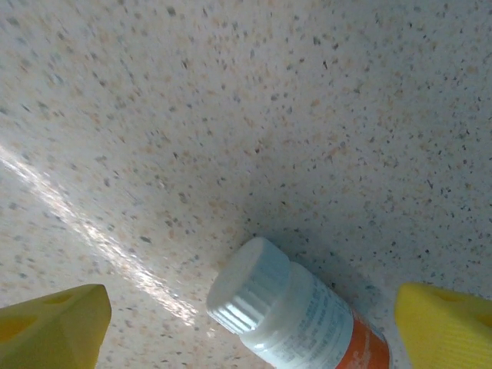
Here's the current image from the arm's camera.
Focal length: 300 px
Euclidean distance to the pill bottle at x=293, y=318 from fingertips (centimeters):
3.6
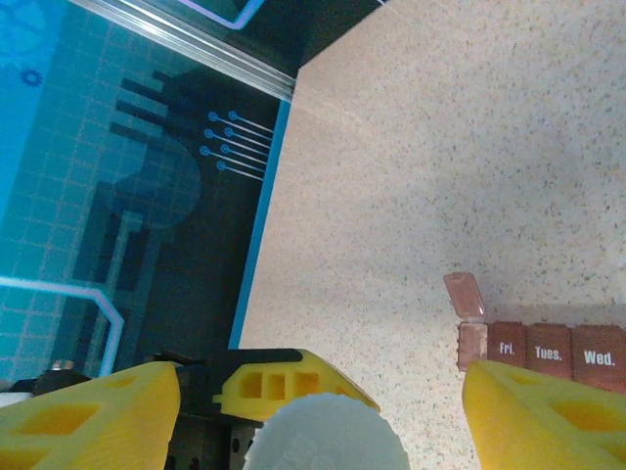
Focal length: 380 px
Euclidean distance to the reddish-brown pill organizer at x=548, y=352 from fingertips (centimeters):
22.0
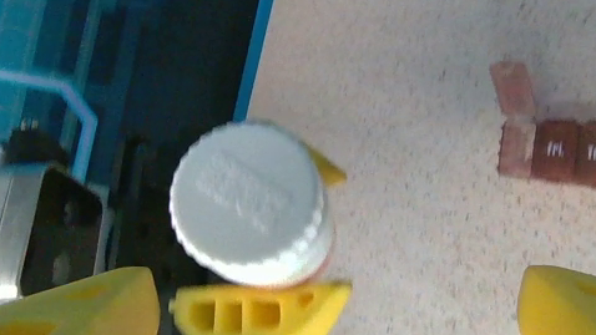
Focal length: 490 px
Euclidean distance to the end lid at x=513, y=85 from fingertips (centimeters):
26.1
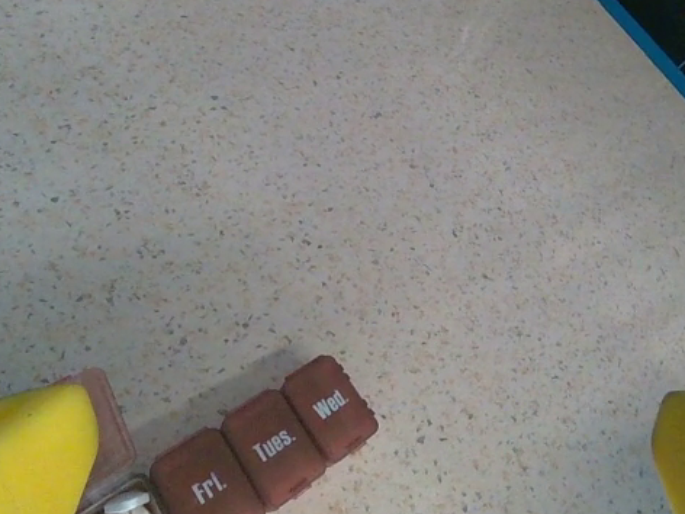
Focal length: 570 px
Euclidean distance to the containers at x=263, y=453 from fingertips (centimeters):
13.7
